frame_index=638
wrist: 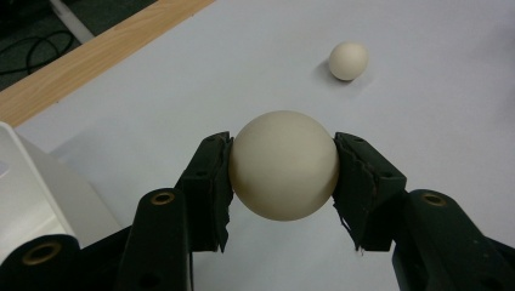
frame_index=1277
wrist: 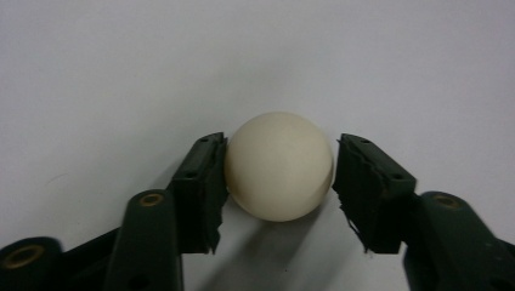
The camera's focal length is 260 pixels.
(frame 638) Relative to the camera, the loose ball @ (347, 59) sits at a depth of 264mm.
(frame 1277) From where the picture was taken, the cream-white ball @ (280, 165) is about 72mm away.
